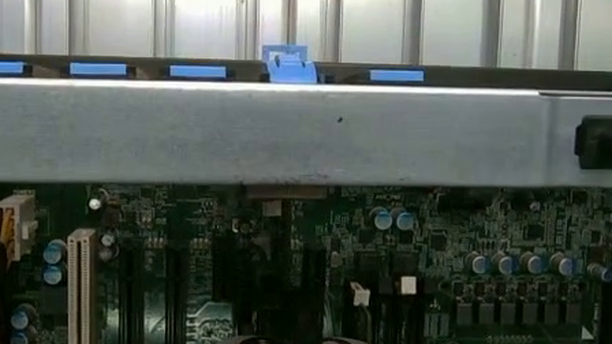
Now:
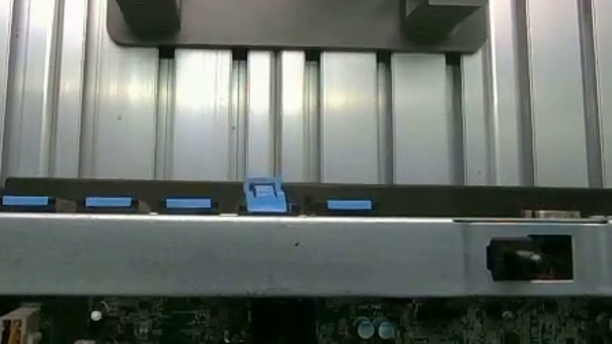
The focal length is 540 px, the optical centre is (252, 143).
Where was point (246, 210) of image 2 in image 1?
[270, 81]
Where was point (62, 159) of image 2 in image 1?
[49, 35]
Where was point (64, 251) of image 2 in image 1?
[42, 127]
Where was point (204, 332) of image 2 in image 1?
[211, 221]
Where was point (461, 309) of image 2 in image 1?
[486, 199]
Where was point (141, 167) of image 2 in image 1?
[139, 45]
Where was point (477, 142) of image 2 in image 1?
[515, 21]
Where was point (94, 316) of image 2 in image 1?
[93, 204]
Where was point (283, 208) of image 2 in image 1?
[313, 79]
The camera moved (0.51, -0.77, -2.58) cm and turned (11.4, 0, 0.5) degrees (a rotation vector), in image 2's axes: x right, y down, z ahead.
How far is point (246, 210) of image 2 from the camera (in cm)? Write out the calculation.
In image 1: (270, 81)
Lens distortion: small
With the camera's turn undone = (270, 81) rotated by (-11.4, 0, -0.5) degrees = (270, 189)
Shift in x = 270 - 246 = 24 px
Pixels from centre = 270 - 252 = 18 px
Depth = (focal length * move right - pixels from centre * move ahead) / shift = (540 * 0.51 - 18 * (-2.58)) / 24 = (275.4 - (-46.44)) / 24 = 321.84 / 24 = 13.4 cm
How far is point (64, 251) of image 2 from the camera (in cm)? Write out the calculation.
In image 1: (42, 127)
Lens distortion: small
With the camera's turn undone = (42, 127) rotated by (-11.4, 0, -0.5) degrees = (39, 237)
Shift in x = 39 - 64 = -25 px
Pixels from centre = 39 - 252 = -213 px
Depth = (focal length * move right - pixels from centre * move ahead) / shift = (540 * 0.51 - (-213) * (-2.58)) / (-25) = (275.4 - 549.54) / (-25) = -274.14 / (-25) = 11.0 cm
